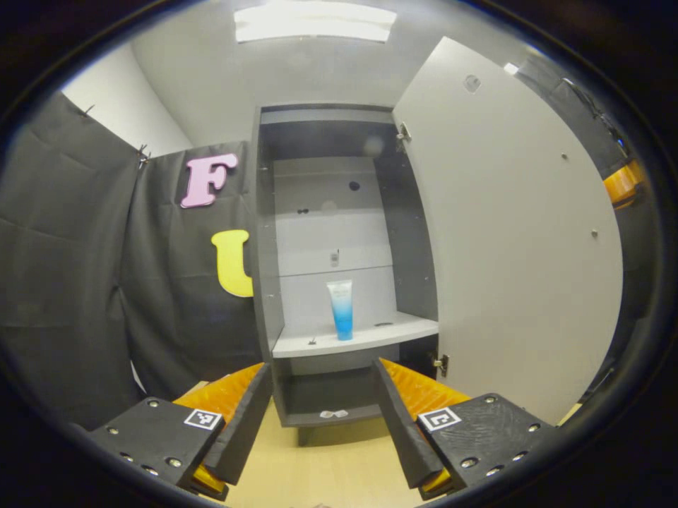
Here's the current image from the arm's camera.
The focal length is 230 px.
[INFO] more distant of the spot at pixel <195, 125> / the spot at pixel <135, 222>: the spot at pixel <195, 125>
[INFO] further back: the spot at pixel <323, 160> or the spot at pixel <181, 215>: the spot at pixel <181, 215>
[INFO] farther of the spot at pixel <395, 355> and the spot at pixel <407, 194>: the spot at pixel <395, 355>
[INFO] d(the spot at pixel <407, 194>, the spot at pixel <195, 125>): 287.2 centimeters
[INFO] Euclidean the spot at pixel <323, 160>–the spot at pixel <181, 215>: 76.4 centimeters
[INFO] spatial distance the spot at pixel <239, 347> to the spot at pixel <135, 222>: 91.1 centimeters
